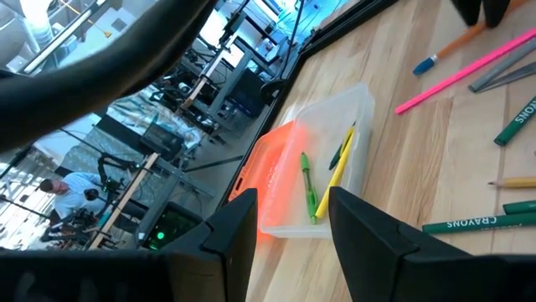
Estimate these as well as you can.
distance, fingertips to the green pen near x=311, y=197 (m): 0.24
Euclidean distance to the yellow pencil near x=520, y=181 from fingertips (m): 0.19
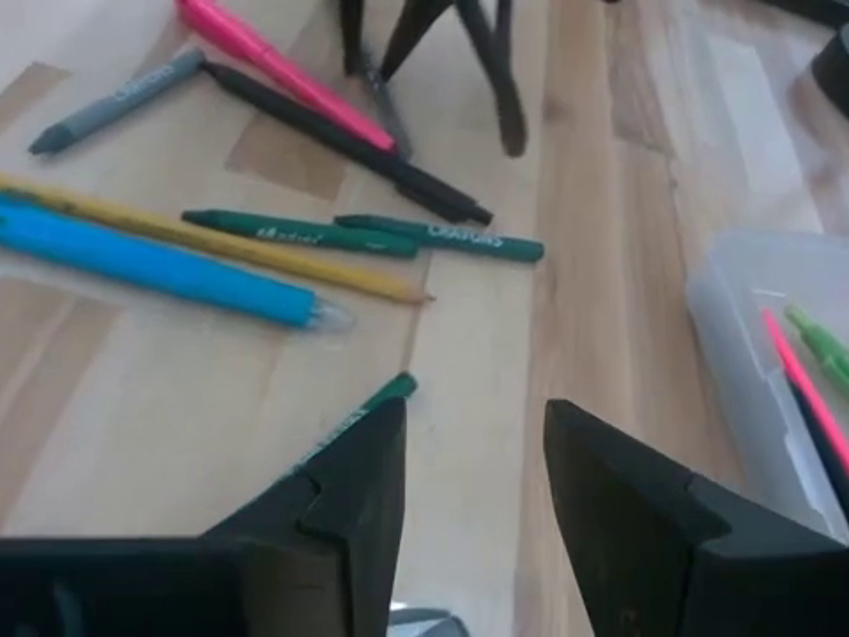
distance, fingertips to the blue pen near x=9, y=222 (m): 0.16
Euclidean distance to the green pen near x=450, y=237 from fingertips (m): 0.14
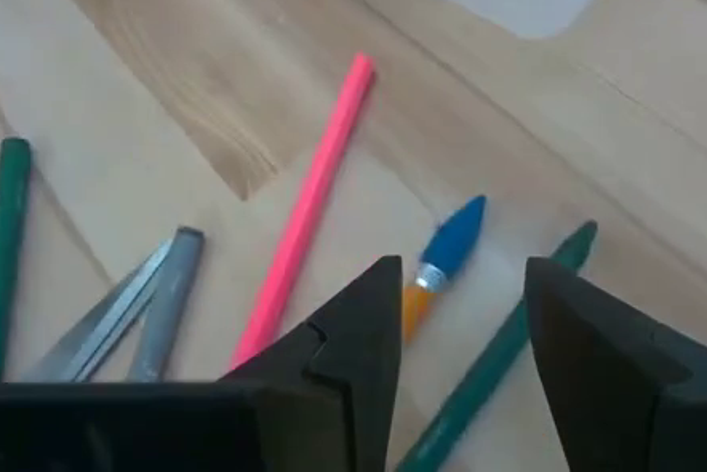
distance, fingertips to the pink pen near x=295, y=240 (m): 0.06
